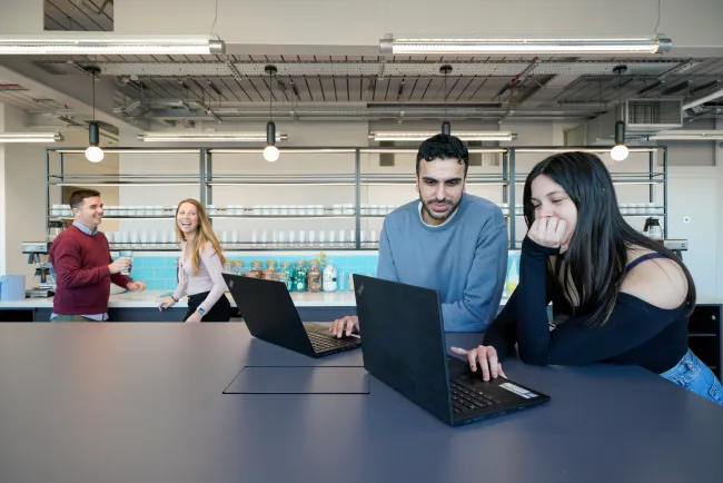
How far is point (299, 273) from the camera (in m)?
4.68
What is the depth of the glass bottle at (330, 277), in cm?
461.3
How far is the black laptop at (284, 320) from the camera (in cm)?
135.5
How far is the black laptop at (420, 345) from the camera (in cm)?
89.8
